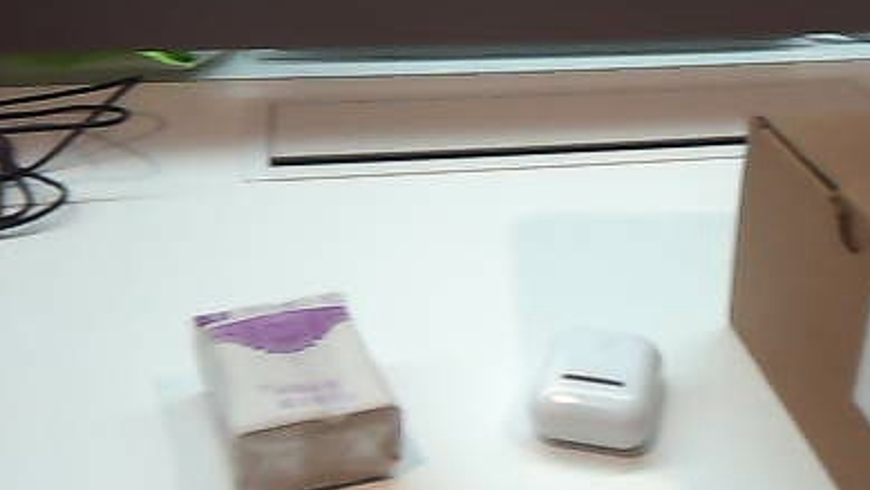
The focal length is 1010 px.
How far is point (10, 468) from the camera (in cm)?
32.7
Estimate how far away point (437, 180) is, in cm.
51.8
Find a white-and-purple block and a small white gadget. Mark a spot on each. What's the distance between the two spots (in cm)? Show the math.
White-and-purple block: at (291, 394), depth: about 31.9 cm
Small white gadget: at (598, 390), depth: about 33.4 cm
Offset in the image plane: about 9.7 cm
Depth offset = 33.4 - 31.9 = 1.5 cm
Total distance = sqrt(offset in the image plane^2 + depth offset^2) = sqrt(9.7^2 + 1.5^2) = 9.8 cm
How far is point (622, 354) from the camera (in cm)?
35.1
